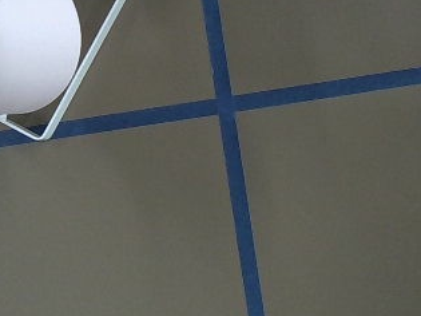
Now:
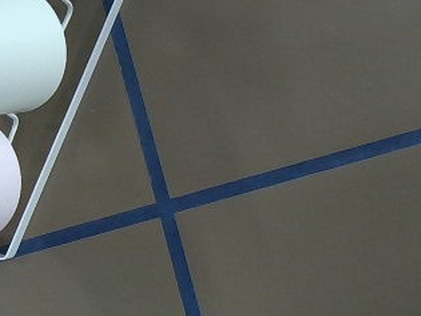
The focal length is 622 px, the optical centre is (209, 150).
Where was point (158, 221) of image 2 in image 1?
[216, 119]
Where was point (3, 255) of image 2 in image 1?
[38, 135]
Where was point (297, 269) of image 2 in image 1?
[364, 191]
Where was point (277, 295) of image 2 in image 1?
[338, 215]
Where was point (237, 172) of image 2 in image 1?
[311, 74]
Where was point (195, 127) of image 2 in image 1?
[271, 18]
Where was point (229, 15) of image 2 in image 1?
out of view
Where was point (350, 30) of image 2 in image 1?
out of view
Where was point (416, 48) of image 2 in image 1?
out of view
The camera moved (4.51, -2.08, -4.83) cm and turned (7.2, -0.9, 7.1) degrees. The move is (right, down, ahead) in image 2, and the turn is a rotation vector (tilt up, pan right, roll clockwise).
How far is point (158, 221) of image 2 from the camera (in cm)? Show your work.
Same point in image 1: (216, 119)
Lens distortion: small
Without the rotation = (216, 119) rotated by (-7.2, 0.9, -7.1) degrees = (227, 196)
Shift in x = 227 - 158 = 69 px
Pixels from centre = 227 - 209 = 18 px
Depth = (focal length * move right - pixels from centre * move ahead) / shift = (622 * 4.51 - 18 * (-4.83)) / 69 = (2805.22 - (-86.94)) / 69 = 2892.16 / 69 = 41.9 cm
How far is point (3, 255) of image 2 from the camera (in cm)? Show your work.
Same point in image 1: (38, 135)
Lens distortion: small
Without the rotation = (38, 135) rotated by (-7.2, 0.9, -7.1) degrees = (52, 234)
Shift in x = 52 - 3 = 49 px
Pixels from centre = 52 - 209 = -157 px
Depth = (focal length * move right - pixels from centre * move ahead) / shift = (622 * 4.51 - (-157) * (-4.83)) / 49 = (2805.22 - 758.31) / 49 = 2046.91 / 49 = 41.8 cm
